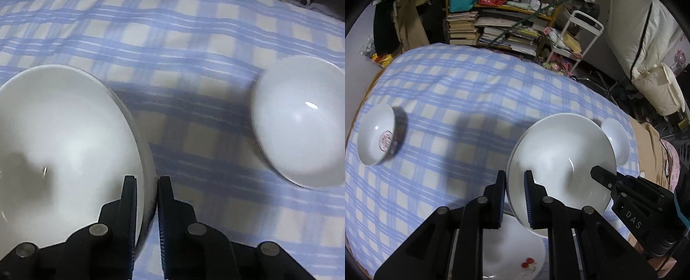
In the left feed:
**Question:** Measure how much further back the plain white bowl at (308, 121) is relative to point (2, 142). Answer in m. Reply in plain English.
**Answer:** Behind point (2, 142), at a greater camera distance, sits the plain white bowl at (308, 121), by 0.071 m.

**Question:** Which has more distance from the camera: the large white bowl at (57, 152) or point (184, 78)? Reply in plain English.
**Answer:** Out of point (184, 78) and the large white bowl at (57, 152), the one further from the camera is point (184, 78).

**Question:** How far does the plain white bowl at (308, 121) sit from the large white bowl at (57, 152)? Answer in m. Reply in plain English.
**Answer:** The direct distance between the large white bowl at (57, 152) and the plain white bowl at (308, 121) works out to 0.224 m.

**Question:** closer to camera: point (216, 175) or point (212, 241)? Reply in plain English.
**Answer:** When point (216, 175) and point (212, 241) are compared by distance to the camera, the closer is point (212, 241).

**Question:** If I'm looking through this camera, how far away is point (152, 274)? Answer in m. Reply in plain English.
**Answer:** The distance between the lens and point (152, 274) is 0.188 m.

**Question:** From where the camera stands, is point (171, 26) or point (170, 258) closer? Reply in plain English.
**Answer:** Of point (171, 26) and point (170, 258), nearest the camera position is point (170, 258).

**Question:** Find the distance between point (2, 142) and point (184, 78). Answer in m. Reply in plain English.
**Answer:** Taking depth into account, point (2, 142) and point (184, 78) are 0.175 m apart.

